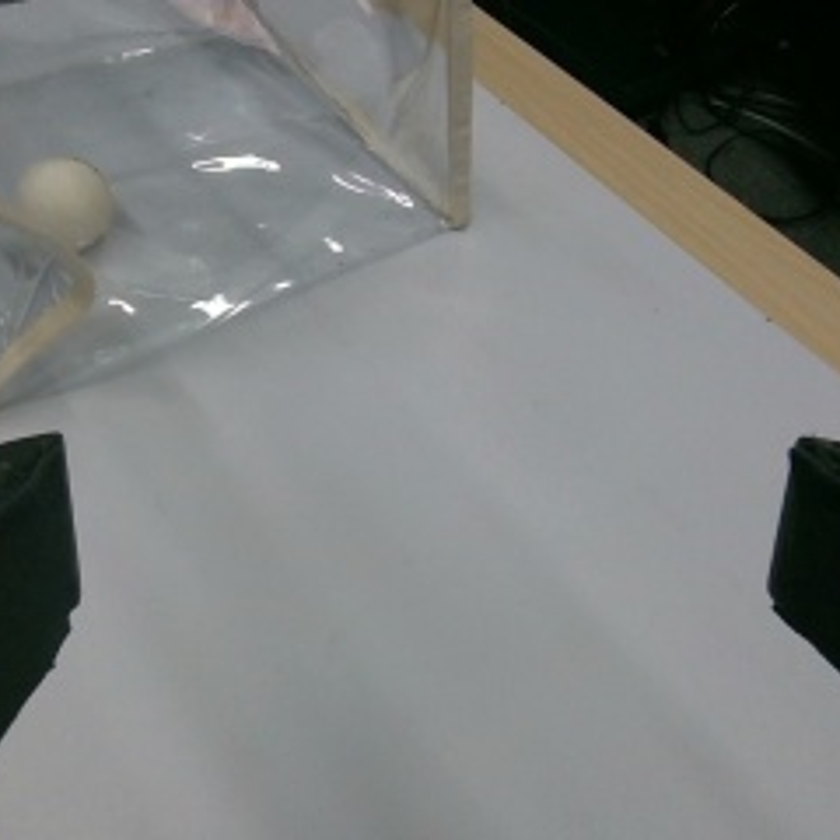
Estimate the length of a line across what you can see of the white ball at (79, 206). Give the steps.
Actual size ≈ 4.0 cm
Endpoints: (35, 163), (105, 232)
Apparent size = sqrt((105 - 35)^2 + (232 - 163)^2) = 98 px
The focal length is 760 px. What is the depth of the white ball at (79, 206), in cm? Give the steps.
Distance = focal length * actual size / apparent size = 760 * 4.0 / 98 = 31.0 cm
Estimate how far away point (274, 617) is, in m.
0.254
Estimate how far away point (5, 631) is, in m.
0.073
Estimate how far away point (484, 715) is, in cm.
24.4
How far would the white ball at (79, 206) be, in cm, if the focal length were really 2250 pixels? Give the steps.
Distance = focal length * actual size / apparent size = 2250 * 4.0 / 98 = 91.8 cm
